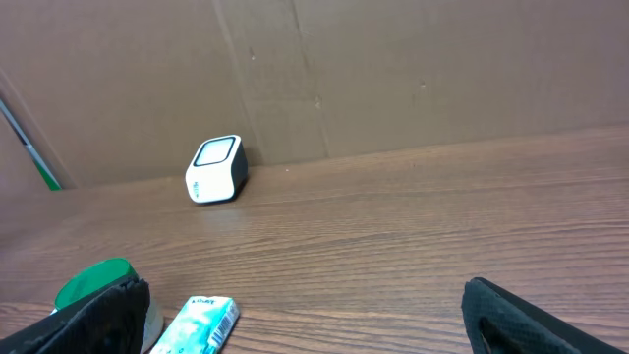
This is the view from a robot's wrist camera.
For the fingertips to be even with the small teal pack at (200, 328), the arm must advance 137 millimeters.
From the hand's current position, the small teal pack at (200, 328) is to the left.
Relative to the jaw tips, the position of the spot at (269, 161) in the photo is higher.
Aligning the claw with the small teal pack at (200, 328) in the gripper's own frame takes 105 millimeters to the left and 181 millimeters down.
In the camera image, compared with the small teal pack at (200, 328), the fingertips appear higher.
